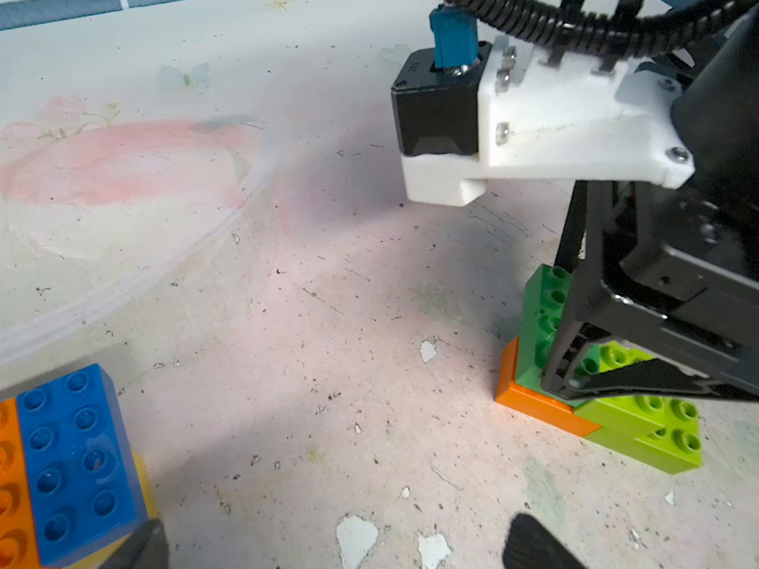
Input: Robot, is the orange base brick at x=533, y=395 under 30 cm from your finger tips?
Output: Yes
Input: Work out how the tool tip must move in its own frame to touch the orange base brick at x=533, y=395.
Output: Right by 9.9 cm; down by 5.4 cm; forward by 10.2 cm
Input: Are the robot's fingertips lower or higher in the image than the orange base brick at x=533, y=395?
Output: Lower
